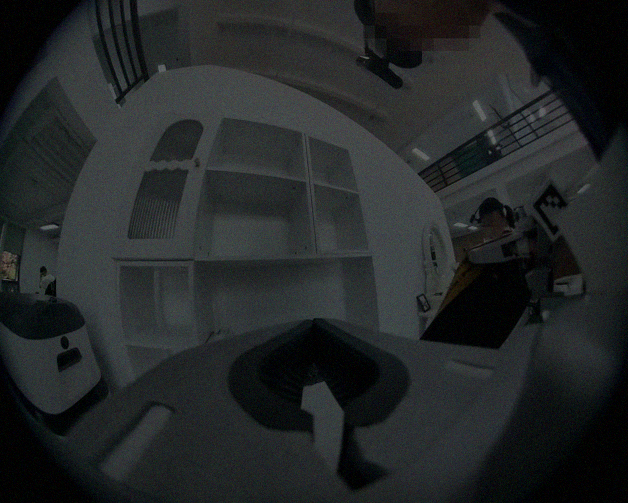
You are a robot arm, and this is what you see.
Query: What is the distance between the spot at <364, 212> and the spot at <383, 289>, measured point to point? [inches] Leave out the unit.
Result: 22.2
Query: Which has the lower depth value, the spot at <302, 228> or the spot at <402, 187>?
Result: spot at <302, 228>
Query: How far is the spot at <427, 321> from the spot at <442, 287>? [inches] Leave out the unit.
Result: 17.9
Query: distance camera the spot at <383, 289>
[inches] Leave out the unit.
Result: 37.3
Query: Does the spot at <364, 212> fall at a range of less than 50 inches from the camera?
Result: Yes.
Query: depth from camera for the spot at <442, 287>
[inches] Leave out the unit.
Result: 48.0
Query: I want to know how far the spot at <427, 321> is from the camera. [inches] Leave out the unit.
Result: 40.1
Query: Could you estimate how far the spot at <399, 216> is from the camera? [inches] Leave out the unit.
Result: 47.0
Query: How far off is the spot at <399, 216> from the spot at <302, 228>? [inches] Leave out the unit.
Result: 39.9
